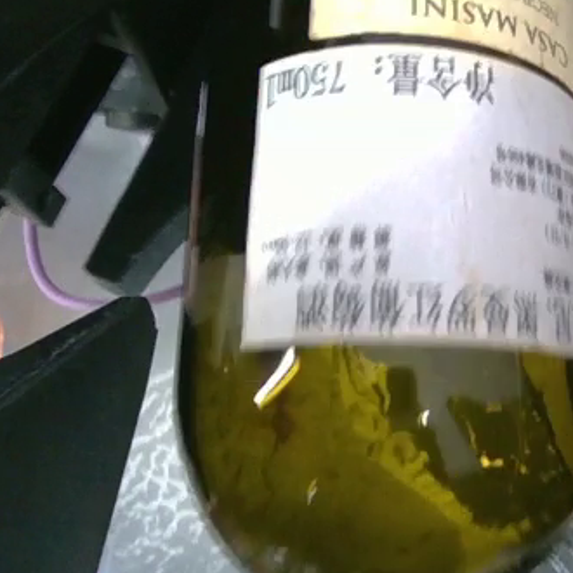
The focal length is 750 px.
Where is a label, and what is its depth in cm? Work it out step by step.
Location: (419, 217)
Edge pixels: (422, 341), (433, 48)
Size in the image = √((433 - 422)² + (341 - 48)²) = 293 px
Physical size ≈ 4.2 cm
Distance = focal length · physical size / size in the image = 750 · 4.2 / 293 = 10.8 cm
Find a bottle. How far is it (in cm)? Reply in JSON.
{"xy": [393, 360], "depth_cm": 9.9}
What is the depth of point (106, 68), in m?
0.180
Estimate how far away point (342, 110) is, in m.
0.109
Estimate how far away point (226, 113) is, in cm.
12.0
